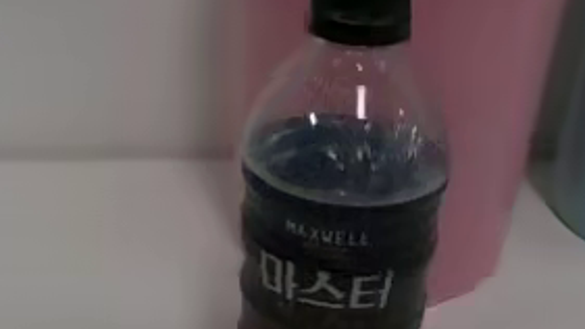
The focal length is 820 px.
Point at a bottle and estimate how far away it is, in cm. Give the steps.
Position in the image: (346, 182)
Opposite edges: (245, 207), (437, 210)
Apparent span = sqrt((437 - 245)**2 + (210 - 207)**2) = 192 px
True span ~ 6.1 cm
Distance from the camera = focal length * true span / apparent span = 820 * 6.1 / 192 = 26.1 cm
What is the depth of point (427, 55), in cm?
33.4
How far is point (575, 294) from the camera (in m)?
0.436
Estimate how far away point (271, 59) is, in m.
0.359
